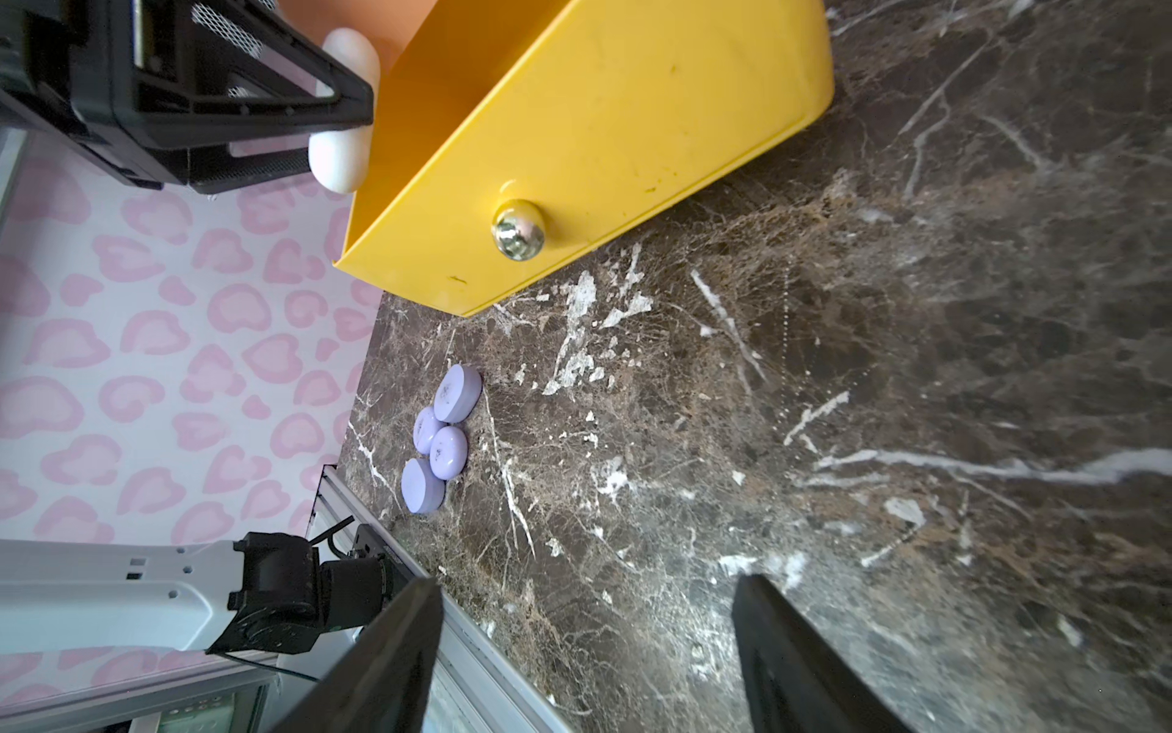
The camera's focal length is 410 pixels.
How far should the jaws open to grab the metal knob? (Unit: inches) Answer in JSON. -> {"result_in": 0.8}
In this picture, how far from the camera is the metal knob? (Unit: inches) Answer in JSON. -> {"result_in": 6.6}
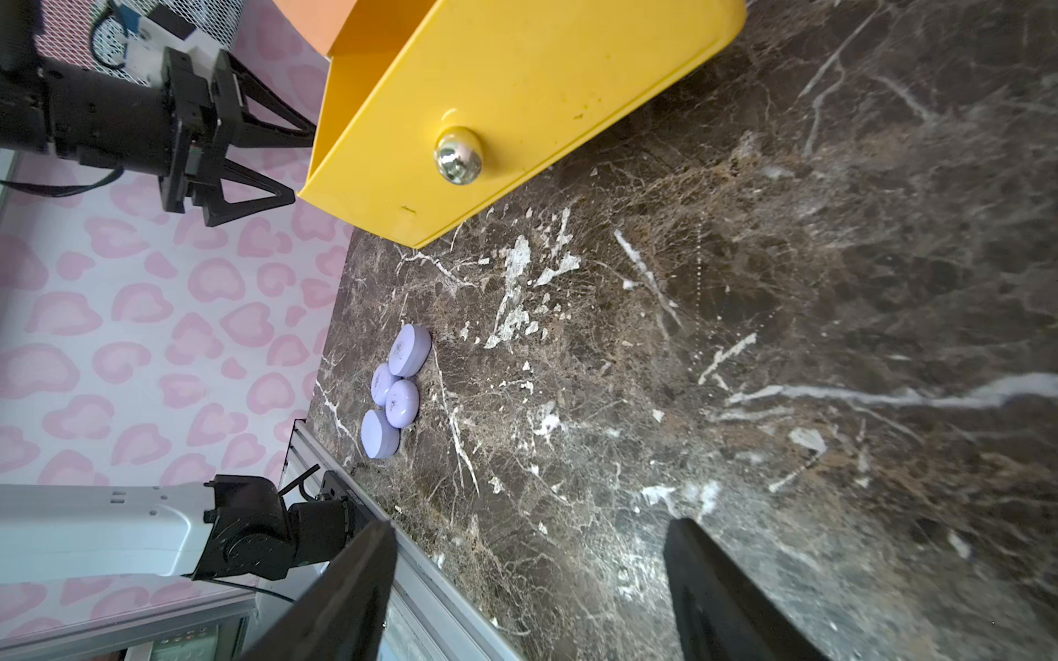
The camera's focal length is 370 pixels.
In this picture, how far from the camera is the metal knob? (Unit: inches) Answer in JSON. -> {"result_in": 6.3}
